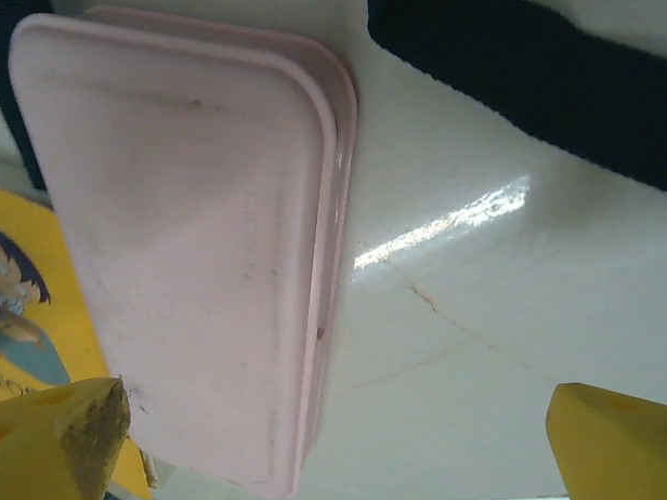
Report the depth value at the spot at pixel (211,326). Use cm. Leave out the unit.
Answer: 14.1
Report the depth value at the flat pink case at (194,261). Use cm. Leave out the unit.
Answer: 12.7
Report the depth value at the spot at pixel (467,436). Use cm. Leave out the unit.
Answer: 17.7
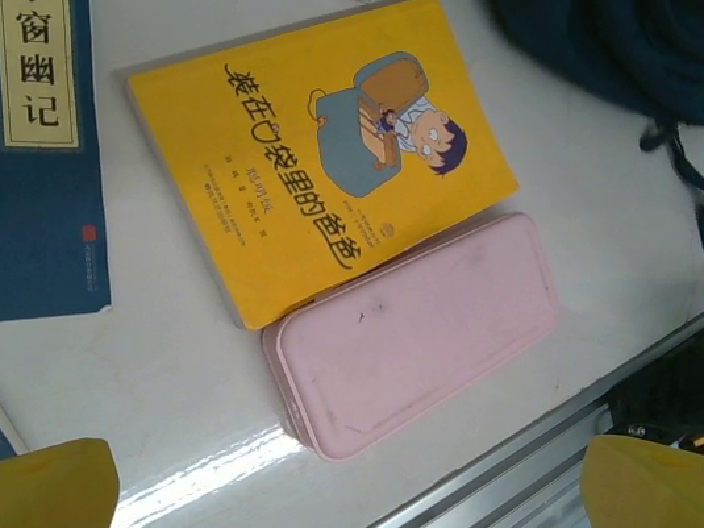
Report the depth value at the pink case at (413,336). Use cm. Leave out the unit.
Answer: 30.5
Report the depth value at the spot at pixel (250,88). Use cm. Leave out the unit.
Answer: 28.2
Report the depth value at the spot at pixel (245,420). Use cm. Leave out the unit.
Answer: 28.4
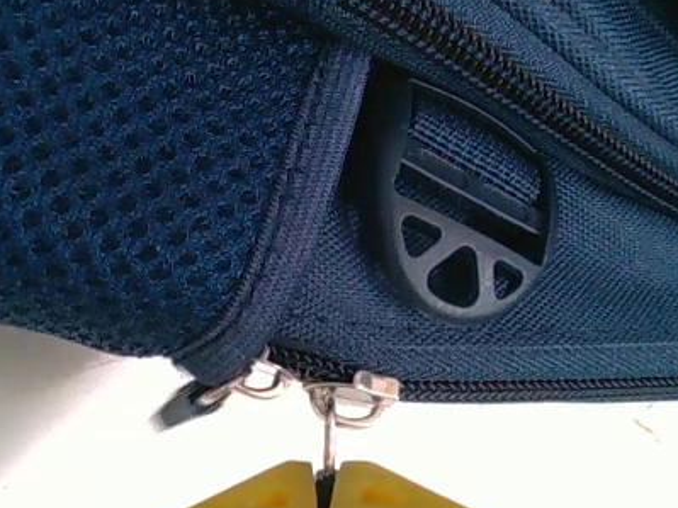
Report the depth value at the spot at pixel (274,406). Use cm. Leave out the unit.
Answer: 15.7
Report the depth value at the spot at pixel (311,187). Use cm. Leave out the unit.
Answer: 8.5
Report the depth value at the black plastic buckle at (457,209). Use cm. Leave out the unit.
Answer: 9.9
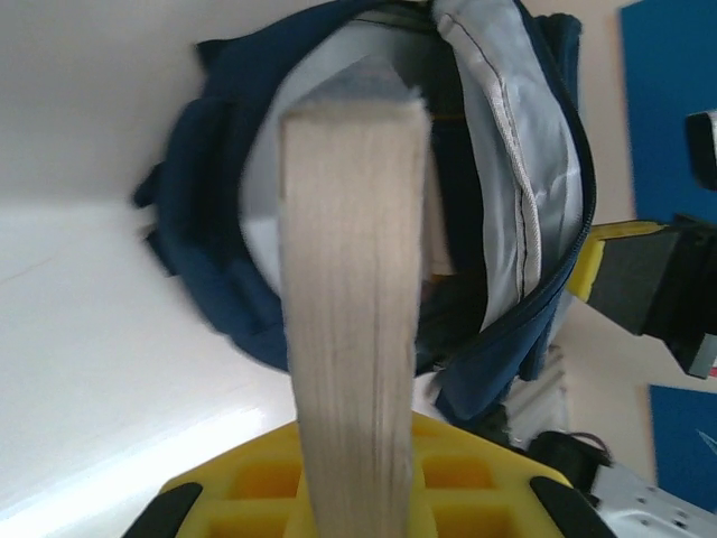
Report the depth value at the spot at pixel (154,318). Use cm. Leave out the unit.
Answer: 28.4
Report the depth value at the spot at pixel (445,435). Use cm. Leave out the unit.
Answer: 7.7
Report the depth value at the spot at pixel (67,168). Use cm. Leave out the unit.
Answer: 25.3
